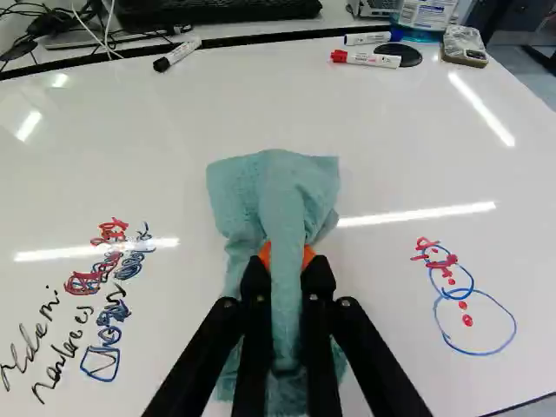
Q: Next: the point at (129, 62) or the point at (87, 231), which is closer to the camera?
A: the point at (87, 231)
Q: How far off is the point at (70, 35) from whoever took this picture? No need to be exact.
A: 17 inches
Q: Compare the point at (356, 141) with the point at (404, 331): which one is closer to the camera?
A: the point at (404, 331)
Q: What's the depth of the point at (142, 243) in this frame? No need to be exact.
A: 8 inches
Q: Give me the depth of the point at (62, 173). No need to be exact.
A: 10 inches
Q: The point at (356, 141) and the point at (142, 243): distance? No need to be exact.
A: 11 inches
